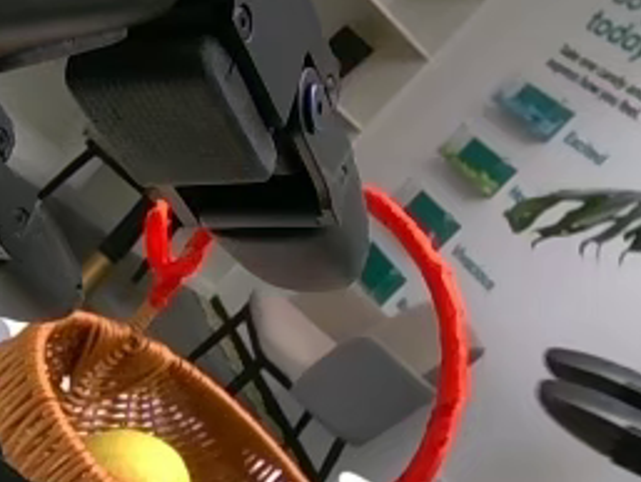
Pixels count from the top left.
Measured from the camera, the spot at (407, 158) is 4.06 m away.
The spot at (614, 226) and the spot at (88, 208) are 2.40 m apart.
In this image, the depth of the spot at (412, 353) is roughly 3.15 m.
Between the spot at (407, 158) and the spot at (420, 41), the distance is 0.56 m.
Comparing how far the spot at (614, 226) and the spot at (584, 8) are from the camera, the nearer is the spot at (614, 226).
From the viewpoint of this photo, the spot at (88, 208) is 3.97 m away.
